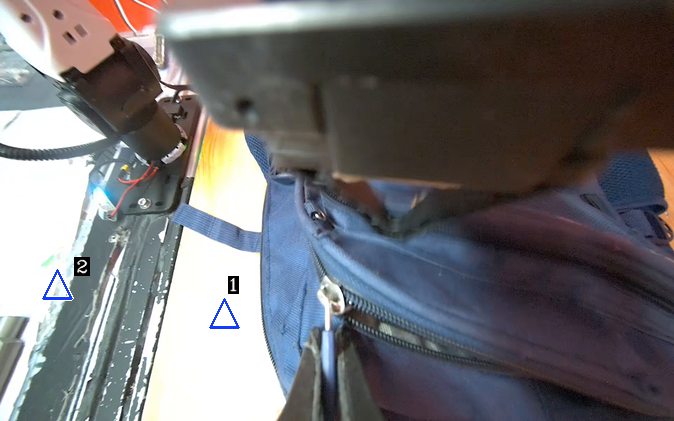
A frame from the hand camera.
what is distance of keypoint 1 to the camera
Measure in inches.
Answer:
10.0
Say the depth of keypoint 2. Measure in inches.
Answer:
10.9
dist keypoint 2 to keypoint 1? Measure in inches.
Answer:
8.2
